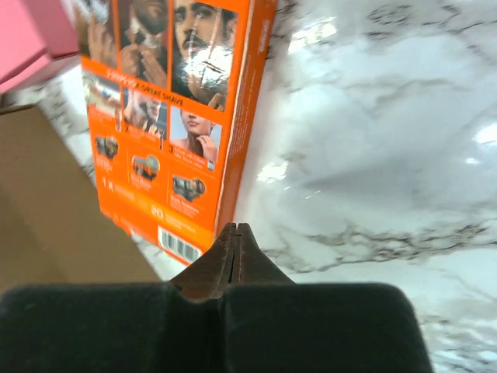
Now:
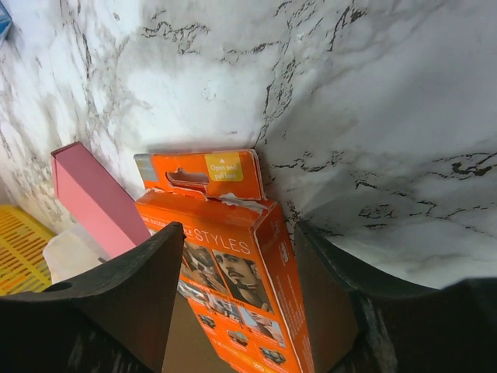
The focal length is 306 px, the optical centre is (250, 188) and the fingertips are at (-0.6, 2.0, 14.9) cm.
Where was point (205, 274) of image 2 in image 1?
[142, 52]
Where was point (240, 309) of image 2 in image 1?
[172, 113]
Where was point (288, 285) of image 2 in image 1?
[249, 86]
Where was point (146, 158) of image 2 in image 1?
out of view
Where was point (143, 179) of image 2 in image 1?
out of view
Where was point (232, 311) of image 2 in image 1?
[158, 118]
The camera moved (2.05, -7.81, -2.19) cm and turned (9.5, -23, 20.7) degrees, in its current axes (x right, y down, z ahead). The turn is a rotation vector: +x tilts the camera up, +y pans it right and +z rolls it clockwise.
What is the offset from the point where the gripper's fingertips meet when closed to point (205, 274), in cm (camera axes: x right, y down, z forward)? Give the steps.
Same point in image 1: (142, 52)
Lens distortion: small
Without the rotation = (142, 52) rotated by (-9.5, 23, -20.7) degrees = (242, 136)
Shift in y = 136 − 274 = -138 px
Pixels from centre = 136 − 188 = -52 px
Depth = (focal length × move down − pixels from centre × move ahead) ÷ shift = (306 × (-7.81) − (-52) × (-2.19)) ÷ (-138) = (-2389.86 − 113.88) ÷ (-138) = -2503.74 ÷ (-138) = 18.1 cm
Right of the camera = (x − centre x) × depth ÷ focal length = (205 − 250) × 18.1 ÷ 306 = -2.7 cm
Down from the camera = (y − centre y) × depth ÷ focal length = (274 − 188) × 18.1 ÷ 306 = 5.1 cm
From the fingertips = (right, down, depth) − fingertips = (-2.7, 5.1, 18.1) − (-0.6, 2.0, 14.9) = (-2.1, 3.1, 3.2) cm
Between the fingers? no
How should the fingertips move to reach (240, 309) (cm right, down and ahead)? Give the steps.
Same point in image 1: (172, 113)
Lens distortion: small
Without the rotation = (172, 113) rotated by (-9.5, 23, -20.7) degrees = (283, 175)
Shift in y = 175 − 309 = -134 px
Pixels from centre = 175 − 188 = -13 px
Depth = (focal length × move down − pixels from centre × move ahead) ÷ shift = (306 × (-7.81) − (-13) × (-2.19)) ÷ (-134) = (-2389.86 − 28.47) ÷ (-134) = -2418.33 ÷ (-134) = 18.0 cm
Right of the camera = (x − centre x) × depth ÷ focal length = (240 − 250) × 18.0 ÷ 306 = -0.6 cm
Down from the camera = (y − centre y) × depth ÷ focal length = (309 − 188) × 18.0 ÷ 306 = 7.1 cm
From the fingertips = (right, down, depth) − fingertips = (-0.6, 7.1, 18.0) − (-0.6, 2.0, 14.9) = (0.0, 5.1, 3.1) cm
Between the fingers? no
